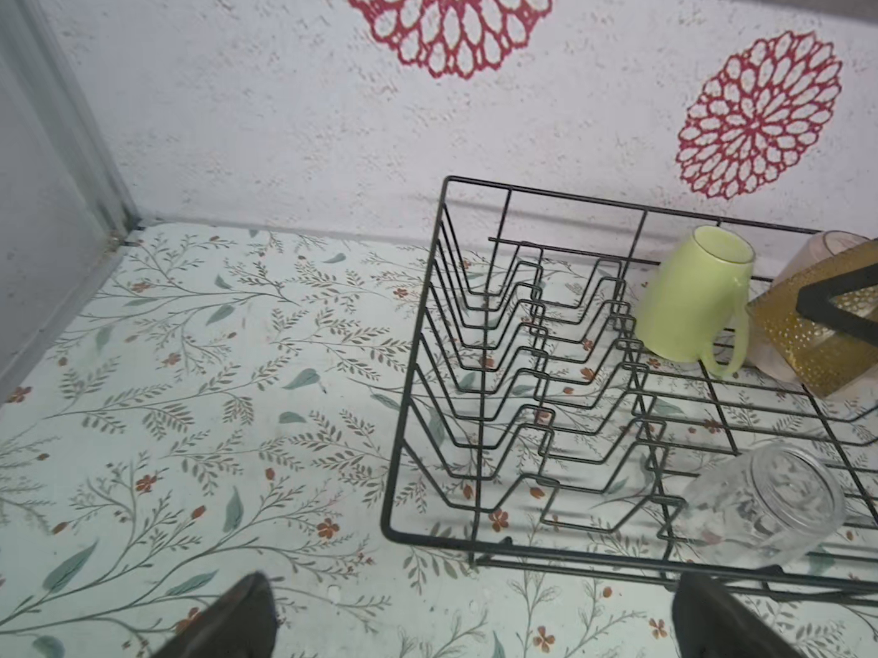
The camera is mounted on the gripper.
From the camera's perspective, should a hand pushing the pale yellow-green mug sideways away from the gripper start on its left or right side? Left
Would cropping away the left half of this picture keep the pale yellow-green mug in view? Yes
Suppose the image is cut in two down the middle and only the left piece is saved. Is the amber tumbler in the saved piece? No
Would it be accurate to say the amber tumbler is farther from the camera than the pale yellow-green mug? No
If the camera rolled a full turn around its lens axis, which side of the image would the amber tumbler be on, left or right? Right
